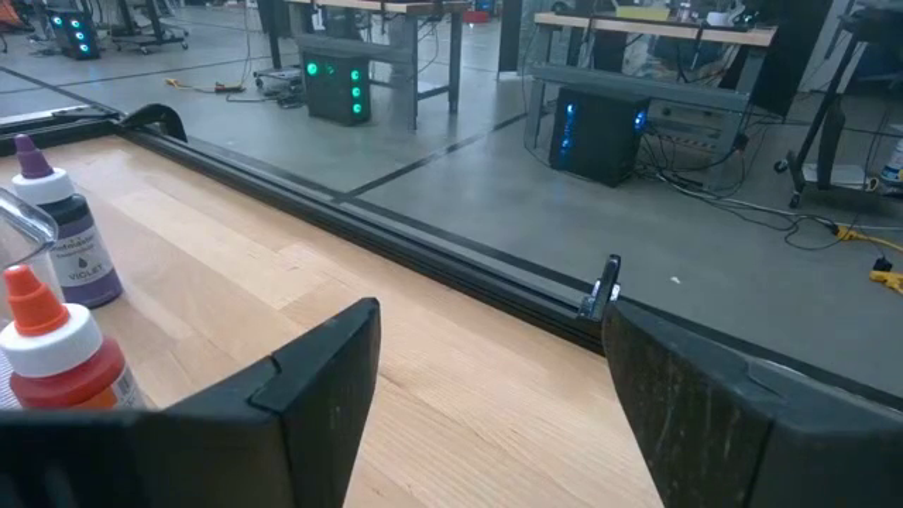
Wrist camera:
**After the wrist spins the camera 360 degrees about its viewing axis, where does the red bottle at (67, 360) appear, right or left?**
left

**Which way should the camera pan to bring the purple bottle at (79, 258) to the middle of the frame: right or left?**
left

